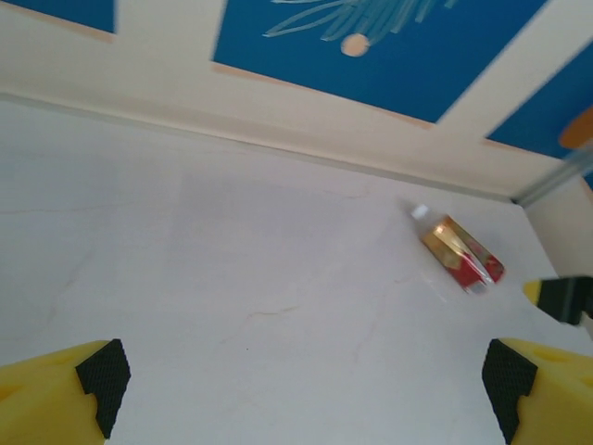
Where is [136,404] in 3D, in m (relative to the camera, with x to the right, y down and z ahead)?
(-0.165, 0.188, 0.372)

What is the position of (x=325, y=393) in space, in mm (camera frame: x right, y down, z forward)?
(36, 215, 454)

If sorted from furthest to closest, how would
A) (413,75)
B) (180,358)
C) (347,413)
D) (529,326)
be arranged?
(529,326) > (413,75) > (347,413) > (180,358)

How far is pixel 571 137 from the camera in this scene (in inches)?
29.60

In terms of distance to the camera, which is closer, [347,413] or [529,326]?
[347,413]

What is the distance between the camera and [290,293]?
51.1 centimetres

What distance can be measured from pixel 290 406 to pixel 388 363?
161 mm

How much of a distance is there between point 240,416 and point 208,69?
1.514 feet

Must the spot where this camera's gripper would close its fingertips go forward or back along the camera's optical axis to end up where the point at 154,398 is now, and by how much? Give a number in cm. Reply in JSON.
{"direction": "forward", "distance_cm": 28.8}

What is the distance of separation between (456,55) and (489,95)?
12.5 cm

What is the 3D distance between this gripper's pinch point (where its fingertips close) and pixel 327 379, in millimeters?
409

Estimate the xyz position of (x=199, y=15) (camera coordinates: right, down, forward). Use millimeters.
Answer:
(-125, -265, 463)

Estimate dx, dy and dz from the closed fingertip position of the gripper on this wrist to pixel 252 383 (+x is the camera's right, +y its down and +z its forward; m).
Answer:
(-0.054, 0.155, 0.334)

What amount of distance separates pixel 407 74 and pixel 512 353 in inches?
22.57

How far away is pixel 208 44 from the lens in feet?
1.632

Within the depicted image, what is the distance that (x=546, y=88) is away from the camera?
2.075ft

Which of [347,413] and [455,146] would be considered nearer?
[347,413]

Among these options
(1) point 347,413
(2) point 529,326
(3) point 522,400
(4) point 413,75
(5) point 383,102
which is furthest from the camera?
(2) point 529,326

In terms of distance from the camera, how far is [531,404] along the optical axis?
0.076 m

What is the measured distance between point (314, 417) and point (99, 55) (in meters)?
0.547

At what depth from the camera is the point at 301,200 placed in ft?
2.016

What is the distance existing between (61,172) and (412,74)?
0.532 meters

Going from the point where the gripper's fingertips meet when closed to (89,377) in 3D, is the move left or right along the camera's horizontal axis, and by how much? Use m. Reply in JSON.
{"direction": "left", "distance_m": 0.048}

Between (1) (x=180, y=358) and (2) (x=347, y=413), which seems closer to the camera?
(1) (x=180, y=358)

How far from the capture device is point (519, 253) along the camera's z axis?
77.8cm

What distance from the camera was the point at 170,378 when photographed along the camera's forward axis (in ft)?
1.302

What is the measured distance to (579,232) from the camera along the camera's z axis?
803 mm
